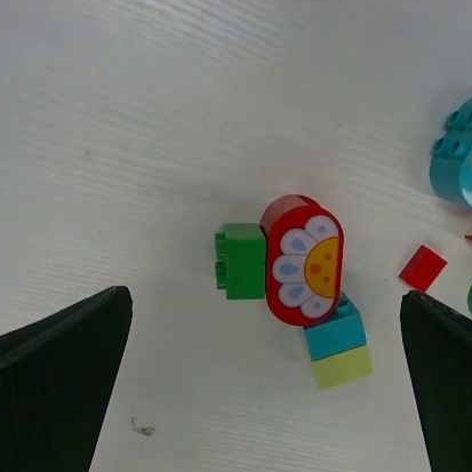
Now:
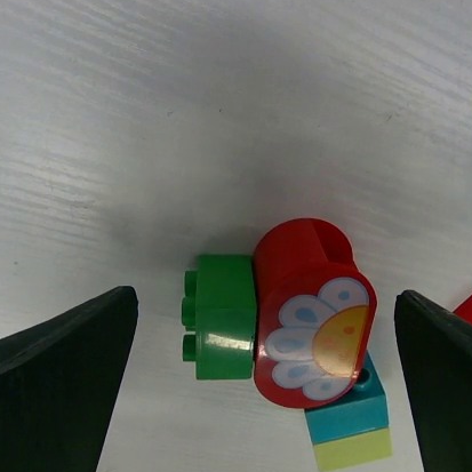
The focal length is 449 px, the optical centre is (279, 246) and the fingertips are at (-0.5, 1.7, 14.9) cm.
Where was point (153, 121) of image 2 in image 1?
[195, 132]
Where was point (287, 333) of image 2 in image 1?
[286, 259]
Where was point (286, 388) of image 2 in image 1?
[289, 306]
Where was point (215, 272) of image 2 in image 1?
[236, 230]
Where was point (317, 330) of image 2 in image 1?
[306, 257]
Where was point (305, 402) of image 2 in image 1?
[304, 320]
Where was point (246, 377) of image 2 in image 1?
[261, 297]
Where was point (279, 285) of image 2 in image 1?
[279, 224]
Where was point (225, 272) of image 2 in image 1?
[243, 229]
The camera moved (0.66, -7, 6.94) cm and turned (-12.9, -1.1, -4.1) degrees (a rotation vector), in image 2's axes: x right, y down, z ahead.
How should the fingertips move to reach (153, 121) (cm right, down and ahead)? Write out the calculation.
In image 1: (195, 132)
Lens distortion: small
With the camera's turn undone = (195, 132) rotated by (12.9, 1.1, 4.1) degrees = (210, 10)
Shift in y = 10 - 121 = -111 px
Pixels from centre = 10 - 246 = -236 px
Depth = (focal length * move down - pixels from centre * move ahead) / shift = (449 * (-7) - (-236) * 6.94) / (-111) = (-3143 - (-1637.84)) / (-111) = -1505.16 / (-111) = 13.6 cm
Right of the camera = (x - centre x) * depth / focal length = (153 - 279) * 13.6 / 449 = -3.8 cm
Down from the camera = (y - centre y) * depth / focal length = (121 - 246) * 13.6 / 449 = -3.8 cm
Offset = (right, down, depth) - fingertips = (-3.8, -3.8, 13.6) - (-0.5, 1.7, 14.9) = (-3.3, -5.5, -1.3) cm
Would the fingertips close on that exact spot? no
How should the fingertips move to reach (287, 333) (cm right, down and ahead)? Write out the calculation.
In image 1: (286, 259)
Lens distortion: small
With the camera's turn undone = (286, 259) rotated by (12.9, 1.1, 4.1) degrees = (298, 158)
Shift in y = 158 - 333 = -175 px
Pixels from centre = 158 - 246 = -88 px
Depth = (focal length * move down - pixels from centre * move ahead) / shift = (449 * (-7) - (-88) * 6.94) / (-175) = (-3143 - (-610.72)) / (-175) = -2532.28 / (-175) = 14.5 cm
Right of the camera = (x - centre x) * depth / focal length = (287 - 279) * 14.5 / 449 = 0.3 cm
Down from the camera = (y - centre y) * depth / focal length = (333 - 246) * 14.5 / 449 = 2.8 cm
Offset = (right, down, depth) - fingertips = (0.3, 2.8, 14.5) - (-0.5, 1.7, 14.9) = (0.8, 1.1, -0.4) cm
Would the fingertips close on that exact spot? yes
